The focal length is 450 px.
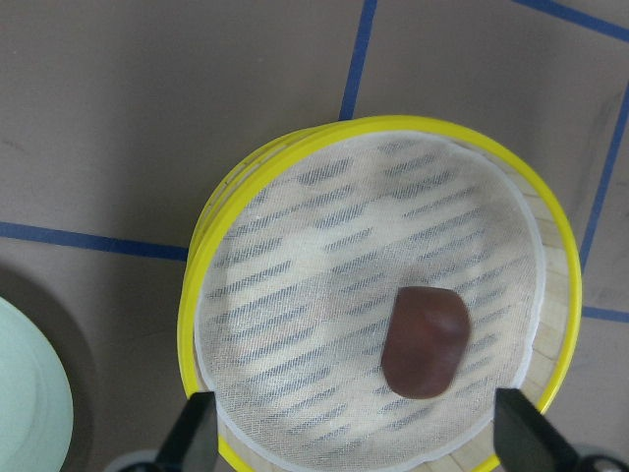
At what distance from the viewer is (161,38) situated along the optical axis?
0.970ft

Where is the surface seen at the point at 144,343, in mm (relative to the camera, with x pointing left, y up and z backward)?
(126, -79, -329)

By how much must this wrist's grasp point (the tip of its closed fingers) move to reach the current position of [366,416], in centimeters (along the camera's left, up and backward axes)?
(-1.7, -5.4, -12.1)

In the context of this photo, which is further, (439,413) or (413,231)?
(439,413)

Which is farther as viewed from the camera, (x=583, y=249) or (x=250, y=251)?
(x=583, y=249)

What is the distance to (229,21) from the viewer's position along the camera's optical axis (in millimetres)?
303

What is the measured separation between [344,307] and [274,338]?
0.145 feet

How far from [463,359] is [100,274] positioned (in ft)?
0.82

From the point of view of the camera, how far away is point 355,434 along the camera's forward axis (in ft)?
0.93

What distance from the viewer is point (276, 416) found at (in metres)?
0.27

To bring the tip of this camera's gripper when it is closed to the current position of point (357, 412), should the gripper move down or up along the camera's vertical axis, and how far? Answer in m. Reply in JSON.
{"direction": "down", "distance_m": 0.051}

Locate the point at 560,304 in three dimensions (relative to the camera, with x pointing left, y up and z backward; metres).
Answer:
(-0.144, -0.041, -0.270)

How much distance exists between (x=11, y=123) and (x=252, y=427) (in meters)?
0.24

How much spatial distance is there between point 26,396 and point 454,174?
32.1cm

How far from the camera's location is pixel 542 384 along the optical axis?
0.28 m

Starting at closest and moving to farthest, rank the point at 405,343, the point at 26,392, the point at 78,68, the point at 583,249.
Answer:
the point at 405,343 < the point at 78,68 < the point at 26,392 < the point at 583,249

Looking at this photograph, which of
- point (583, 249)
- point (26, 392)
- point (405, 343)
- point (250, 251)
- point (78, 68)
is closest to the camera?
point (250, 251)

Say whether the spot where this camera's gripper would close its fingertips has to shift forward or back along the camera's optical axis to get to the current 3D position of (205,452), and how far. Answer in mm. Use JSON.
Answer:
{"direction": "back", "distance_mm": 27}

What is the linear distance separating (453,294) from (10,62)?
1.009 ft

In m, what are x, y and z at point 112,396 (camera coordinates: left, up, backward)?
(0.150, -0.118, -0.330)

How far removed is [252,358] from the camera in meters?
0.26

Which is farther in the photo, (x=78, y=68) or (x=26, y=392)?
(x=26, y=392)

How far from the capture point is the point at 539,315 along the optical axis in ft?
0.93

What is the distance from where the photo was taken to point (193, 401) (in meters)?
0.14

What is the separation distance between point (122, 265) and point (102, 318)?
40 mm

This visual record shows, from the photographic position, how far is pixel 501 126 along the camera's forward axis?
36.2 cm

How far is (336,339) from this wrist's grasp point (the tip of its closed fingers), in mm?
109
